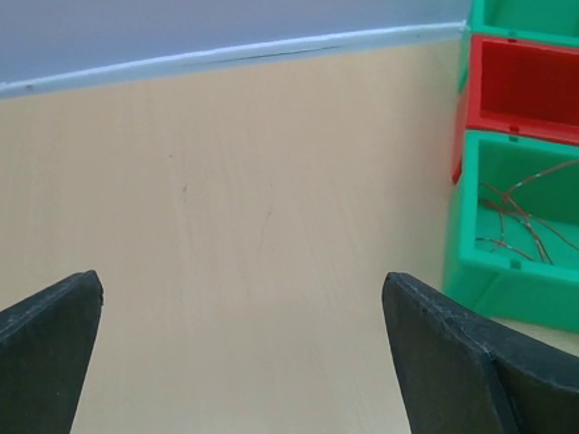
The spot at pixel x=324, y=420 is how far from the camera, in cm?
34.5 cm
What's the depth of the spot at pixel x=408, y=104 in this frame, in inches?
20.7 in
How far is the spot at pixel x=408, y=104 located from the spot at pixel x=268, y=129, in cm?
14.3 cm
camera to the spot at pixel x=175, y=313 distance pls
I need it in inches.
15.2 in
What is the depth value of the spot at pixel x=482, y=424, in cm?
8.7 cm
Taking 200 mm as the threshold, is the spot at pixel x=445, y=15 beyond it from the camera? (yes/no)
yes
